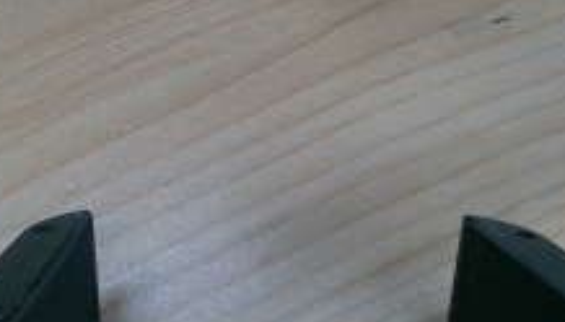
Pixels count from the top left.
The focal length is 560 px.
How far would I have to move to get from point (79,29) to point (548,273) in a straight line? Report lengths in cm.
12.2 centimeters
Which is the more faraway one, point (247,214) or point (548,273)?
point (247,214)
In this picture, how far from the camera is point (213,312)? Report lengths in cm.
10.6 centimeters
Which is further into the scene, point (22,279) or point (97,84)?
point (97,84)
